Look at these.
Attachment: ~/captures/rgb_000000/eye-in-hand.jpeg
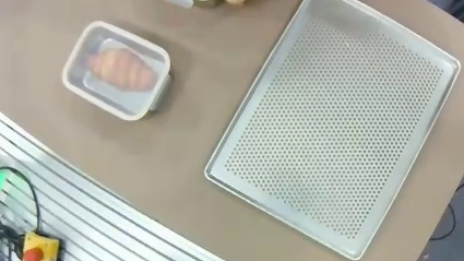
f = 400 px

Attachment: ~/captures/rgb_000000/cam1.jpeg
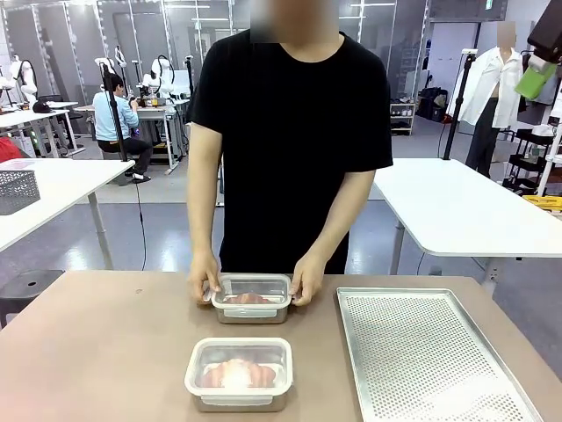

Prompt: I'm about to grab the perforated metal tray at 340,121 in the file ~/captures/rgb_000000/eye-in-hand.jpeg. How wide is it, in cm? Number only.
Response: 30.8

